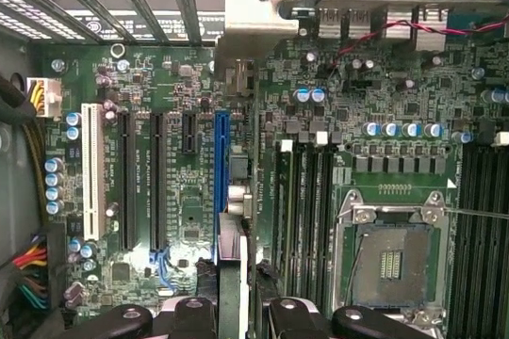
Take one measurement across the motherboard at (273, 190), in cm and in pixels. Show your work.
Real span: about 29.2 cm
Edges: (48, 189), (495, 192)
Apparent span = sqrt((495 - 48)^2 + (192 - 189)^2) = 447 px
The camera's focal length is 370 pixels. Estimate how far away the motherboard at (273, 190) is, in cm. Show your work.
Depth = focal length * real span / apparent span = 370 * 29.2 / 447 = 24.2 cm
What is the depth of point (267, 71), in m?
0.24
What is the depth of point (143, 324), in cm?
9.7
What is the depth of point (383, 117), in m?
0.24
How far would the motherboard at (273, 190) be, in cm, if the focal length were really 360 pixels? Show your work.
Depth = focal length * real span / apparent span = 360 * 29.2 / 447 = 23.5 cm
